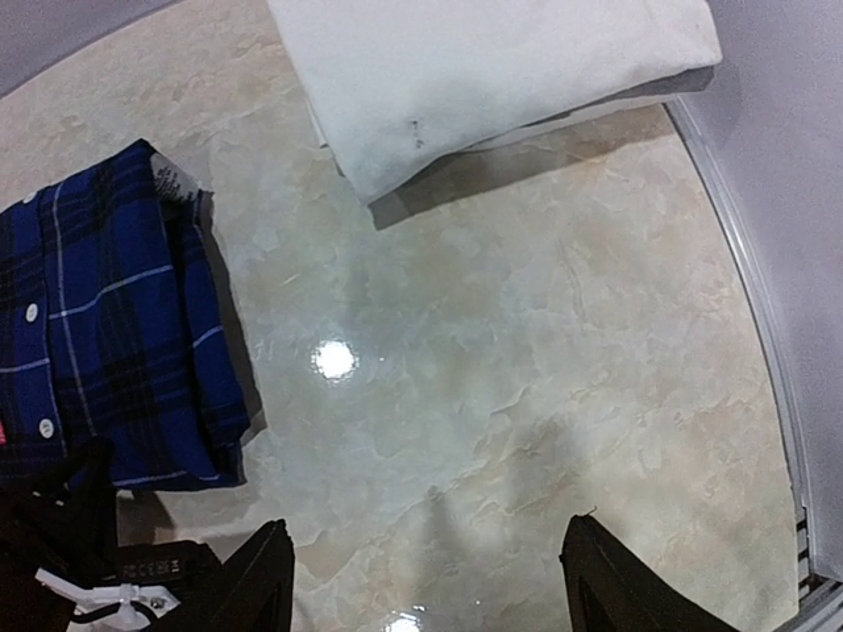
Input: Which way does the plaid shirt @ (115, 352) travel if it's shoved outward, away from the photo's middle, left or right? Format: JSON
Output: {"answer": "left"}
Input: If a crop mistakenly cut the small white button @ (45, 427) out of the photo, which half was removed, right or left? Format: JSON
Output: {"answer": "left"}
